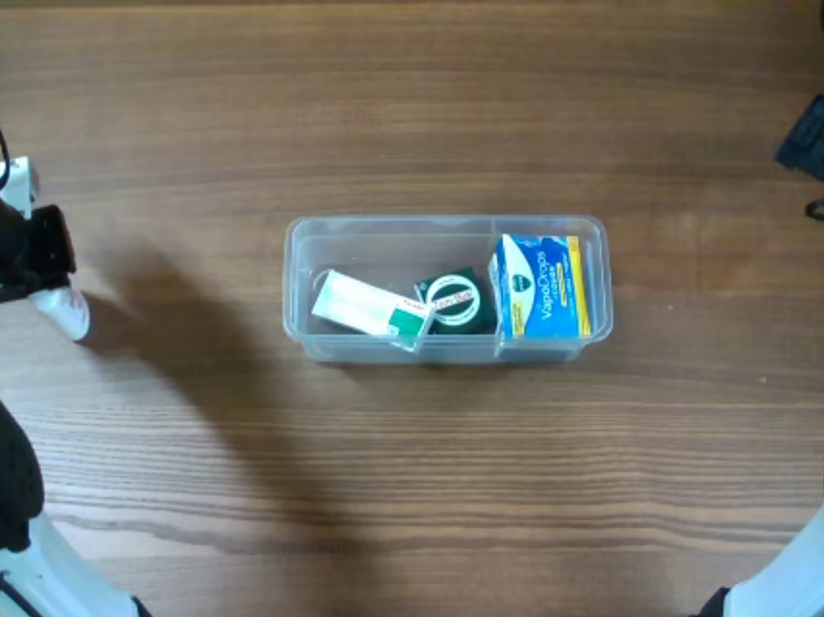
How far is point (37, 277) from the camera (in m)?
0.780
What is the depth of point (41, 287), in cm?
79.9
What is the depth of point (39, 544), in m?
0.556
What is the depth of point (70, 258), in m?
0.784
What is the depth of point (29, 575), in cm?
55.3
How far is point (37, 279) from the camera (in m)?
0.779
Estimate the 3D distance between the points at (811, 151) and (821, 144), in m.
0.010
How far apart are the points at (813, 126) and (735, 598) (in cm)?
42.6
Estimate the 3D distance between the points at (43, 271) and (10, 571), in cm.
32.4
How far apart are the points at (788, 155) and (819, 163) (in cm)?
3.7
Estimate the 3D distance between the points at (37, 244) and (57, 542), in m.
0.295
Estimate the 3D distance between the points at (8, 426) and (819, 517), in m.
0.515
